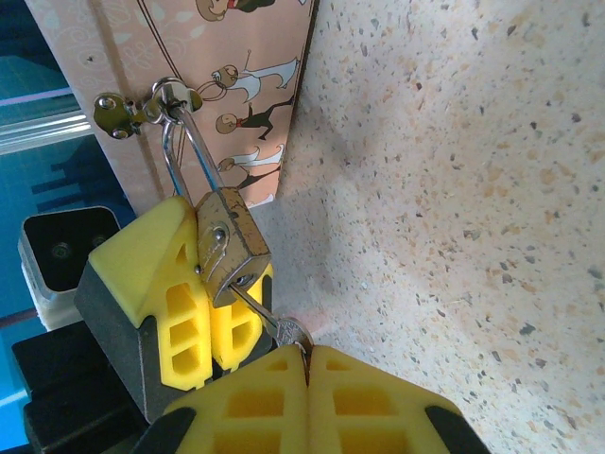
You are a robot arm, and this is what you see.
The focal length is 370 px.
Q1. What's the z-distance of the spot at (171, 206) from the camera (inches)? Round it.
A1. 5

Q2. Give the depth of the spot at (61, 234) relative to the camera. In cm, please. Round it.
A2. 18

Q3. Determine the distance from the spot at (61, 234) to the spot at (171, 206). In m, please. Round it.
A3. 0.10

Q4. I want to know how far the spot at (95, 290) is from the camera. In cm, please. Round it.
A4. 12

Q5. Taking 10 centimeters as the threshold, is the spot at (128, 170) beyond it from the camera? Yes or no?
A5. Yes

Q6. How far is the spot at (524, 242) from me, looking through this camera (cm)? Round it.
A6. 9

